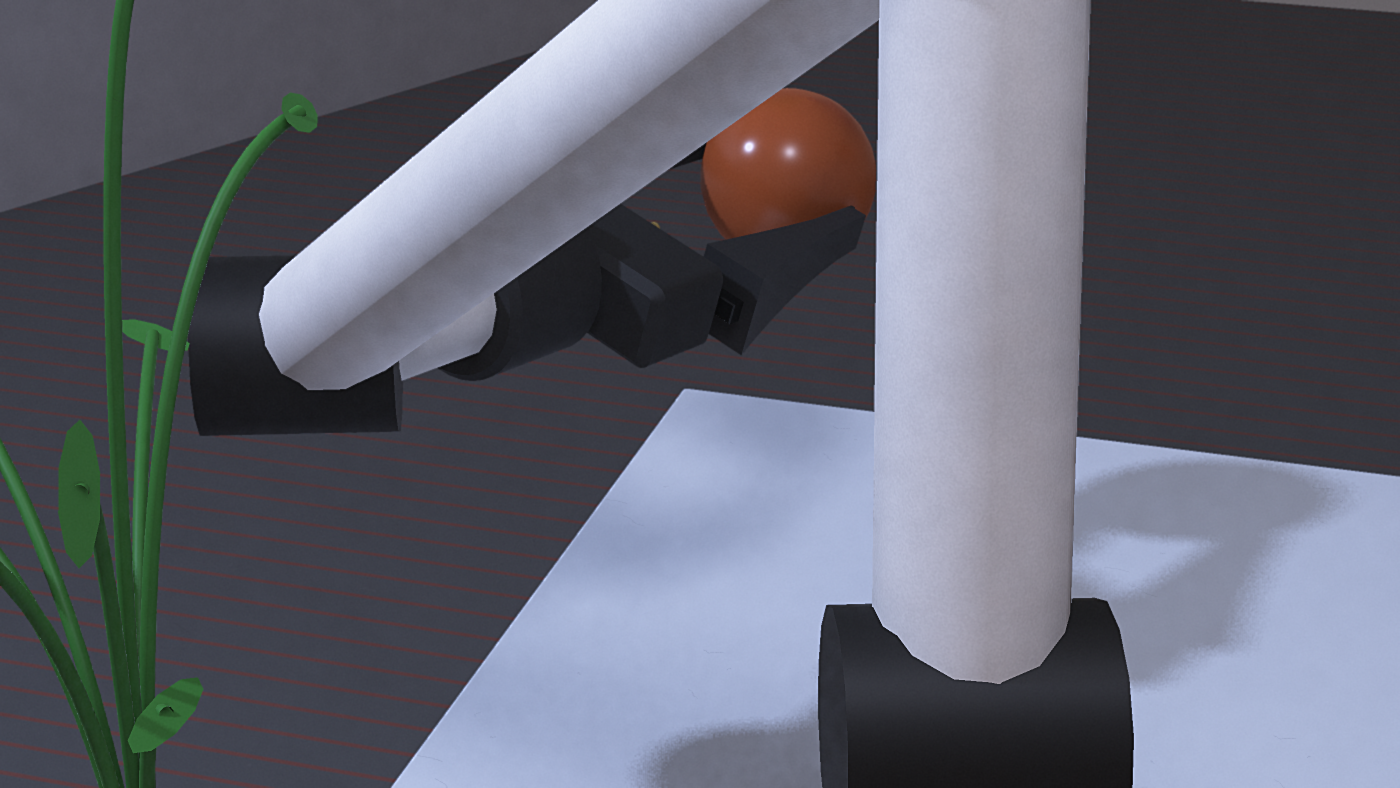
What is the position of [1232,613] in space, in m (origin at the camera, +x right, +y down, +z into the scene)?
(0.219, 0.090, 1.039)

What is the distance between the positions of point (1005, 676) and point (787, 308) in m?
2.646

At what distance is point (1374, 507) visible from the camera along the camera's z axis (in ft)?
3.705

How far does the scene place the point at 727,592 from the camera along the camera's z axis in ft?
3.452

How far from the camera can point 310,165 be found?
12.174 feet

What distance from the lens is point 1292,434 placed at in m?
2.870

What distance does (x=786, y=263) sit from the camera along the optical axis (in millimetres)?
939

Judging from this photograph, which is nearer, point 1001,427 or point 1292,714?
point 1001,427

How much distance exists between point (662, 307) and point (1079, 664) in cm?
34.7

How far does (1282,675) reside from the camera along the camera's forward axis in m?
0.993

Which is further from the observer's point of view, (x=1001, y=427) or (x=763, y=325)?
(x=763, y=325)

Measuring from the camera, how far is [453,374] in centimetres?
89.9

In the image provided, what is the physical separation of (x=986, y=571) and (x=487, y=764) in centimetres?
40.4

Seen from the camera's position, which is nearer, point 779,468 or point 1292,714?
point 1292,714

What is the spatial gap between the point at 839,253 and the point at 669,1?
0.393 meters

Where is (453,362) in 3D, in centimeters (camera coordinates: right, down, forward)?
(-8.8, -1.1, 89.6)

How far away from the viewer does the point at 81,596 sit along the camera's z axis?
8.200 ft
